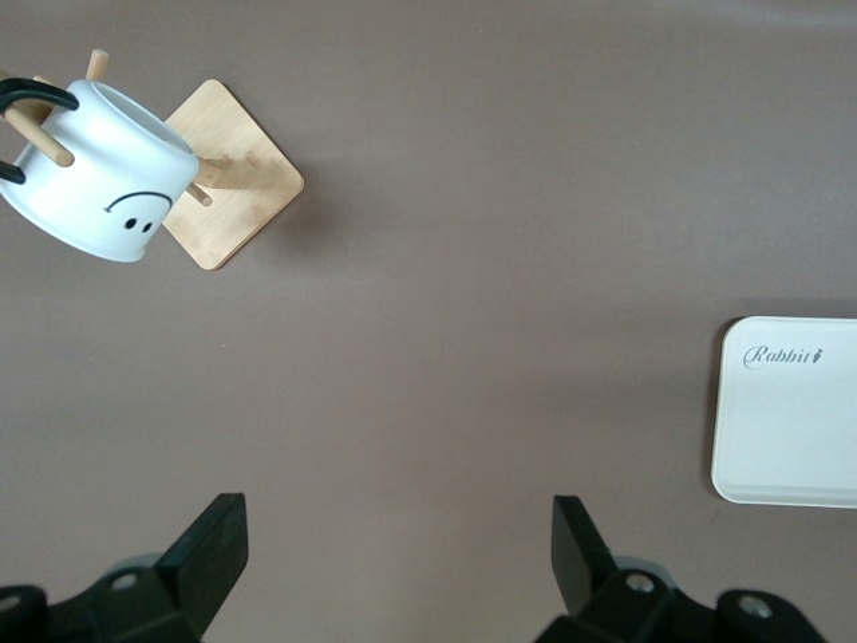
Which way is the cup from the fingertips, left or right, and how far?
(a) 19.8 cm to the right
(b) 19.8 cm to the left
(b)
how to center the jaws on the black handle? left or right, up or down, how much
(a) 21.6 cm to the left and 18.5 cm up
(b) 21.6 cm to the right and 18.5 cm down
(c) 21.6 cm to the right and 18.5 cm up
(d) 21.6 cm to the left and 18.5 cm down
(a)
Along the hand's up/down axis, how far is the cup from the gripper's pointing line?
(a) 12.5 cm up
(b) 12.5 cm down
(a)
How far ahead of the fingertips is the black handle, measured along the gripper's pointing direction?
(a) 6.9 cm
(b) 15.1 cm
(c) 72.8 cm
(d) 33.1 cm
(b)
